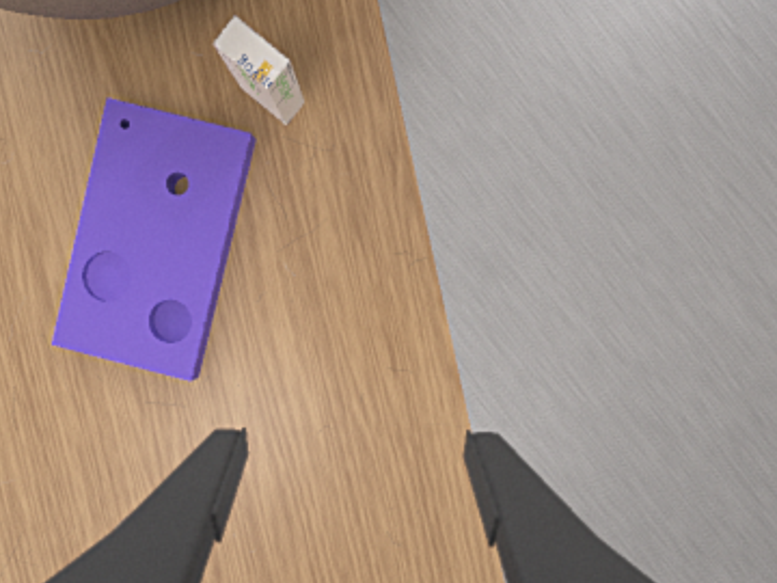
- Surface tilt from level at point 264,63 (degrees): 1 deg
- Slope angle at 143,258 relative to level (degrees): 0 deg
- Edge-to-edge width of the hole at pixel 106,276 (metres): 0.03 m
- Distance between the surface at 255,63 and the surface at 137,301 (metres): 0.14 m
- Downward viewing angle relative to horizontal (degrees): 88 deg
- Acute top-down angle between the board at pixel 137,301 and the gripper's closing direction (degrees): 76 deg
